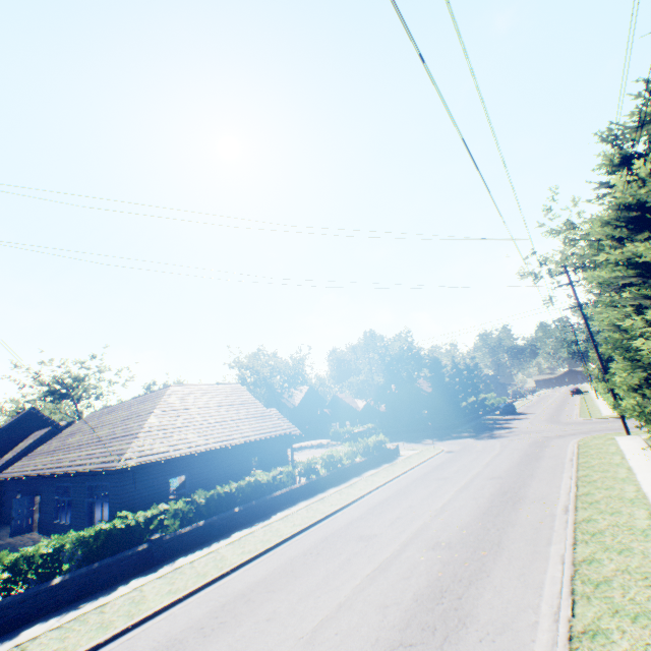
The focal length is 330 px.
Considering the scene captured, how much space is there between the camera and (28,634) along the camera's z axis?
8.34 metres

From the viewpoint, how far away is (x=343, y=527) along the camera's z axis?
1266cm

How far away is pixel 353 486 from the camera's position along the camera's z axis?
61.0 ft

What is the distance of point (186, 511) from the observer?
13.6 m

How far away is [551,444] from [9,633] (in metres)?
27.2

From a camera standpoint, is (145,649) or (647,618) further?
(145,649)

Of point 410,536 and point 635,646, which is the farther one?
point 410,536

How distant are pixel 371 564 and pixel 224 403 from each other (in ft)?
51.9

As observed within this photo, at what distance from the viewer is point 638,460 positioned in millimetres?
14789

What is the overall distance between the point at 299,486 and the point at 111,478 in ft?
29.8

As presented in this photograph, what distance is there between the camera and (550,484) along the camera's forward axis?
13727 mm

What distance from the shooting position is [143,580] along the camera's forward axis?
10.5 metres

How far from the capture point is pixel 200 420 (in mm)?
19656

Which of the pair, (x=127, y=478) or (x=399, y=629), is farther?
(x=127, y=478)

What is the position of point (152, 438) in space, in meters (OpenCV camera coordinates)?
(-8.81, 5.76, 16.53)

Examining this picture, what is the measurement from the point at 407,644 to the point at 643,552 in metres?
6.05

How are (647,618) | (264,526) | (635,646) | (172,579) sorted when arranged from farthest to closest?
(264,526) > (172,579) > (647,618) > (635,646)

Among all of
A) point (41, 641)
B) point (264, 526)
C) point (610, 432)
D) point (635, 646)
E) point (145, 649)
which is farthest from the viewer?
point (610, 432)

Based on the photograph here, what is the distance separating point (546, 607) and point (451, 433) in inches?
1279

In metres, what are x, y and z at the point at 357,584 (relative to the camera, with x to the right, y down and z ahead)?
(0.82, 6.64, 8.35)

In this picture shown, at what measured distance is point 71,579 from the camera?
32.6 ft

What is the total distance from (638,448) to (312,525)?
1725 centimetres

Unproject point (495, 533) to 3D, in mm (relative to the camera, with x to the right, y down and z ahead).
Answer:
(5226, 6381, 9984)
